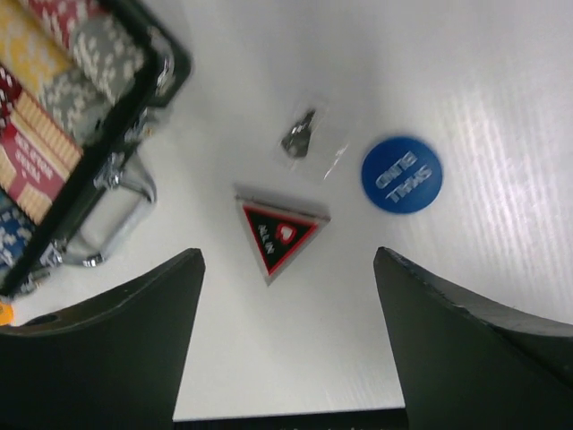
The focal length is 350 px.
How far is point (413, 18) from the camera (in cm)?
19.0
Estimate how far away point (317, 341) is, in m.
0.273
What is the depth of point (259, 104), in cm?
23.0
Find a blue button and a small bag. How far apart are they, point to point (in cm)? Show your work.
Blue button: at (403, 176), depth ≈ 21.4 cm
Small bag: at (86, 91), depth ≈ 22.4 cm
Difference in the image plane ≈ 20.9 cm
Depth difference = 22.4 - 21.4 = 1.0 cm
Distance = sqrt(difference in the image plane^2 + depth difference^2) = sqrt(20.9^2 + 1.0^2) = 20.9 cm
